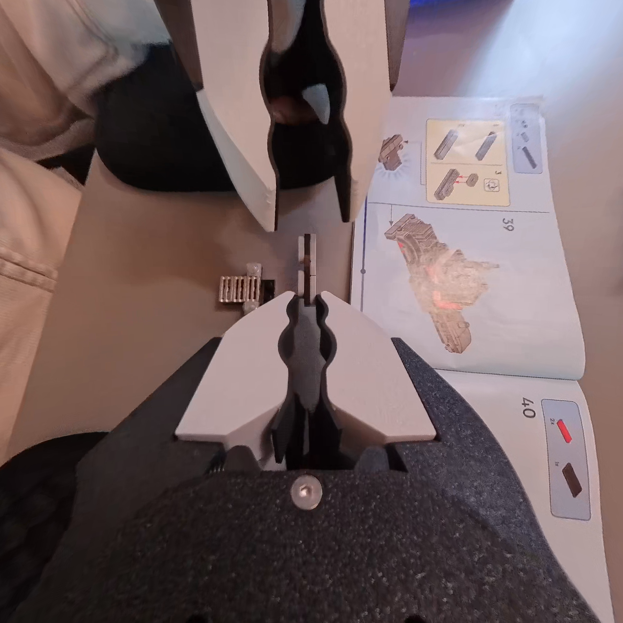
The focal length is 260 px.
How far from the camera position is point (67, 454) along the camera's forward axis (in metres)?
0.134

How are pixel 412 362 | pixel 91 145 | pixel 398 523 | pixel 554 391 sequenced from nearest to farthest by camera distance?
pixel 398 523 < pixel 412 362 < pixel 554 391 < pixel 91 145

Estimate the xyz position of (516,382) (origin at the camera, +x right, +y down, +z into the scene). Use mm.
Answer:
(114, 39, 145)

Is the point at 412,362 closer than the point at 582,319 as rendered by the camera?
Yes

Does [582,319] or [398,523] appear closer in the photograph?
[398,523]

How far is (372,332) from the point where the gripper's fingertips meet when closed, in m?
0.055

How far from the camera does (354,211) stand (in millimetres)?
130

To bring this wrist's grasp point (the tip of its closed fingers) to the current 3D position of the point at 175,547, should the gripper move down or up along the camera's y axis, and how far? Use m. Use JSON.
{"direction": "down", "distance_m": 0.047}

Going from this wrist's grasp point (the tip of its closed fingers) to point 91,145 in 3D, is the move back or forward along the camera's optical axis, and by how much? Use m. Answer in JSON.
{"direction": "forward", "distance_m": 0.143}

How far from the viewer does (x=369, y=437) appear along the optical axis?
6.5 centimetres

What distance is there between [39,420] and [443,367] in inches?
9.34

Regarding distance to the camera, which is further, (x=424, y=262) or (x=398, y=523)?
(x=424, y=262)

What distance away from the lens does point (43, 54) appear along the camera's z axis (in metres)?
0.173

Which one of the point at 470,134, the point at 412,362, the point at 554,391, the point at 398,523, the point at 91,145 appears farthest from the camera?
the point at 91,145

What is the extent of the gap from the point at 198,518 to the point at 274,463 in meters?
0.101

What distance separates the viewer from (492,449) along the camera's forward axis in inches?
2.44

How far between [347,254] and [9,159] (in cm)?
25.6

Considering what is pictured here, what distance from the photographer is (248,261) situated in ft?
0.562

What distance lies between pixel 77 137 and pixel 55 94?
0.201 feet

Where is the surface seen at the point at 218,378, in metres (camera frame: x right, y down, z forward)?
(-0.028, 0.020, 0.078)

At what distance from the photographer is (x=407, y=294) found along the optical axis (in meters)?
0.160

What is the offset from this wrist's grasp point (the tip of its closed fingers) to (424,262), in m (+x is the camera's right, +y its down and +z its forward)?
(0.073, -0.022, 0.019)

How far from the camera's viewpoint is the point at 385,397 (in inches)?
2.90

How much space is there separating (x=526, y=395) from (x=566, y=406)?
20 mm

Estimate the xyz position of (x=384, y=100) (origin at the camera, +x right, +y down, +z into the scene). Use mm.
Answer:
(32, -91, 113)

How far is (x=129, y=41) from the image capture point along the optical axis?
0.174 metres

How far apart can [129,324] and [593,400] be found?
271 millimetres
